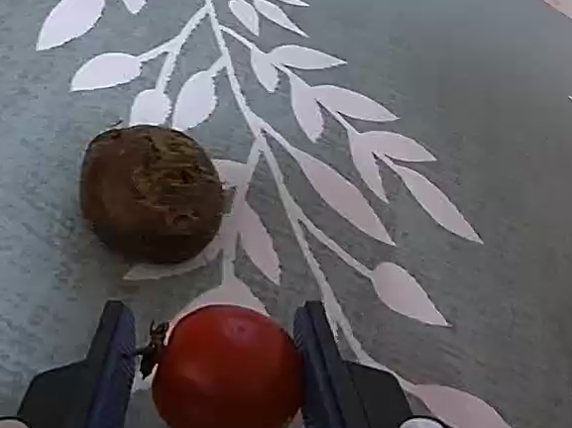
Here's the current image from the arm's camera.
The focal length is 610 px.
1. Check whether the width of the brown round fruit located at (152, 192) is under 20 mm.
No.
2. Would you say the red tomato located at (228, 375) or the brown round fruit located at (152, 192) is farther from the camera?
It would be the brown round fruit.
3. Between the brown round fruit located at (152, 192) and the red tomato located at (228, 375), how far is it?
roughly 63 mm
